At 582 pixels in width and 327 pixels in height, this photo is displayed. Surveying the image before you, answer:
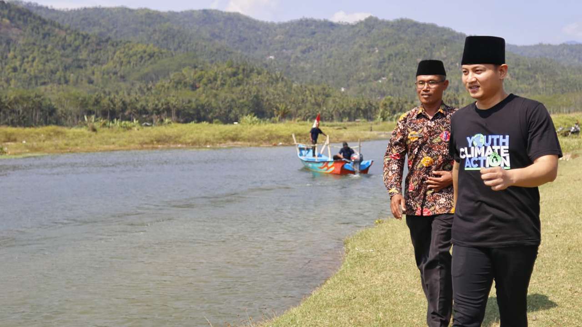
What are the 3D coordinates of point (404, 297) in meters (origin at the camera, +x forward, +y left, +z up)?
(7.47, -1.41, -1.67)

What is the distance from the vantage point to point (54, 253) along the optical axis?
44.7 ft

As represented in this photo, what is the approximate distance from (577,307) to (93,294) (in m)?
7.34

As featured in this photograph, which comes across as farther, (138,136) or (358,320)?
(138,136)

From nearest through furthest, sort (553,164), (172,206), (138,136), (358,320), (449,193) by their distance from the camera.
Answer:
1. (553,164)
2. (449,193)
3. (358,320)
4. (172,206)
5. (138,136)

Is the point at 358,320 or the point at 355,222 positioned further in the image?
the point at 355,222

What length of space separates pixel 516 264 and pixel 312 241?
32.3 ft

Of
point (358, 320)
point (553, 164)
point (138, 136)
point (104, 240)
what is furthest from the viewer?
point (138, 136)

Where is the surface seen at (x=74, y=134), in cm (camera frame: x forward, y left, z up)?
(7119, 2566, 343)

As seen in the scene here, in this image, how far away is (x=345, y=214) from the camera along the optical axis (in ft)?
58.2

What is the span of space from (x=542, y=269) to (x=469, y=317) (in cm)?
461

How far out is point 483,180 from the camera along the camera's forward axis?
364cm

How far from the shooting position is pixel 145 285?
10.4 metres

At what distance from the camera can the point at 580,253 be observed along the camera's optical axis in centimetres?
862

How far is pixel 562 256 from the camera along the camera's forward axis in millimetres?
8547

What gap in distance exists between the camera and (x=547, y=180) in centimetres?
358

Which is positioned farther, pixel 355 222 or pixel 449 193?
pixel 355 222

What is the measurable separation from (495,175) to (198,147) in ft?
203

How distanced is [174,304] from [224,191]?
54.3ft

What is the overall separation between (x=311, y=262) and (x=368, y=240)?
1.37m

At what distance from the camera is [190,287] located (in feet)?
33.4

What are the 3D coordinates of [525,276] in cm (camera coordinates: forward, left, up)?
(386, -151, -73)

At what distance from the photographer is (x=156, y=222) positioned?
17.6 metres
